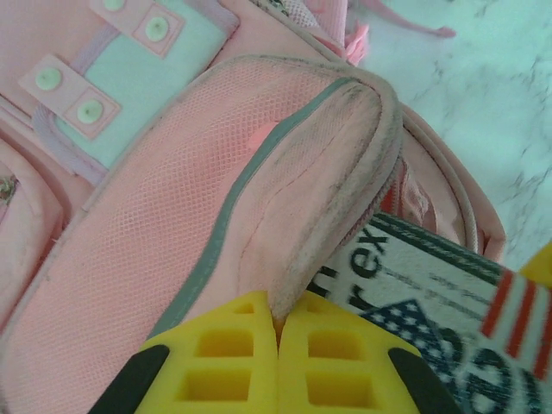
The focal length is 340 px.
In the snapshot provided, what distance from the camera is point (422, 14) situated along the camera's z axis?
0.317 metres

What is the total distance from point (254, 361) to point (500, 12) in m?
0.395

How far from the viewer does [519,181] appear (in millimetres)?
285

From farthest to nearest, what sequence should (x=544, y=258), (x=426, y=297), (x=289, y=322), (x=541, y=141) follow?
(x=541, y=141)
(x=544, y=258)
(x=426, y=297)
(x=289, y=322)

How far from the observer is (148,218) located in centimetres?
14.0

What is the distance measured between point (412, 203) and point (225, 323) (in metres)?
0.105

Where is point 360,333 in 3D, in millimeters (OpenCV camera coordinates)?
(18, 26, 69)

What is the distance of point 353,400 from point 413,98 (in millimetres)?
295

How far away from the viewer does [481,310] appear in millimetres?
102

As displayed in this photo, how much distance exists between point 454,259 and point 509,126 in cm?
24.9

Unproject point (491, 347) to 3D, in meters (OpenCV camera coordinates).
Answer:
(0.062, 0.041, 0.096)

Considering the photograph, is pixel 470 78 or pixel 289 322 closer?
pixel 289 322

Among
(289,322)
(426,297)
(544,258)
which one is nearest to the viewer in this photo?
(289,322)

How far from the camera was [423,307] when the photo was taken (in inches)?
3.98

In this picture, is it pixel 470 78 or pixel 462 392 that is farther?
pixel 470 78

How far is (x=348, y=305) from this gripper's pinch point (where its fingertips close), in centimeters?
2.1

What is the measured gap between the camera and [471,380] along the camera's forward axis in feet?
0.300

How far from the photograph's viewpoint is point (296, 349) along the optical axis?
0.064 m

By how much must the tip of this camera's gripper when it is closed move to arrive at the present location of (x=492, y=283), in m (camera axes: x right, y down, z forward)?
(0.070, -0.004, 0.014)

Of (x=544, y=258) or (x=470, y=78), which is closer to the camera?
(x=544, y=258)

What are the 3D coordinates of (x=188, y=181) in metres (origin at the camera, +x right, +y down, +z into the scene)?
(-0.036, -0.010, 0.140)

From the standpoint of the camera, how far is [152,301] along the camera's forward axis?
0.446 ft

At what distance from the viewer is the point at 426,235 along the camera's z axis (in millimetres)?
117

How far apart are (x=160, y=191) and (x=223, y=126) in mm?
38

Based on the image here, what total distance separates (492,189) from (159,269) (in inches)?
10.90

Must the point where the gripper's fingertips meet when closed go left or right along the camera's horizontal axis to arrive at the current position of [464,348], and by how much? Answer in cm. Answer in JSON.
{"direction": "right", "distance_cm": 5.3}

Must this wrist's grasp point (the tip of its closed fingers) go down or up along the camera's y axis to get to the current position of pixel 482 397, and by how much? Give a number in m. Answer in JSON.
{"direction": "down", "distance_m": 0.022}
